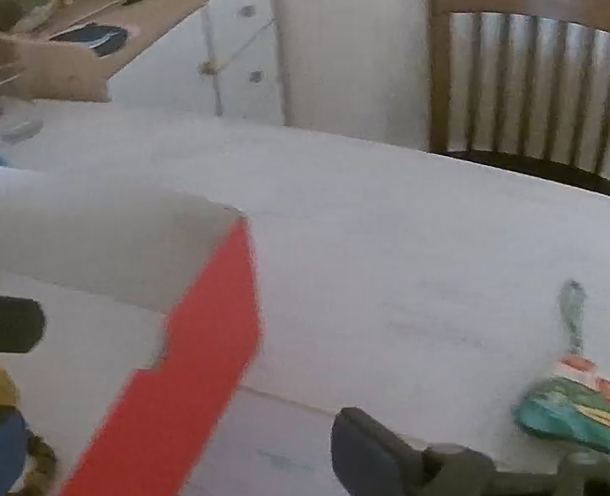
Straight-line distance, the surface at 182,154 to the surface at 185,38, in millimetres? 356 millimetres
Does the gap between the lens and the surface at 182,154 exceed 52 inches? No
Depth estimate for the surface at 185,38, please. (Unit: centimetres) 88.1 centimetres
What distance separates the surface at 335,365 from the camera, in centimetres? 40.6 centimetres
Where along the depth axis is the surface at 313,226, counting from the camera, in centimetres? 51.3 centimetres
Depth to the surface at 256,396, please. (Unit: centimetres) 38.8 centimetres
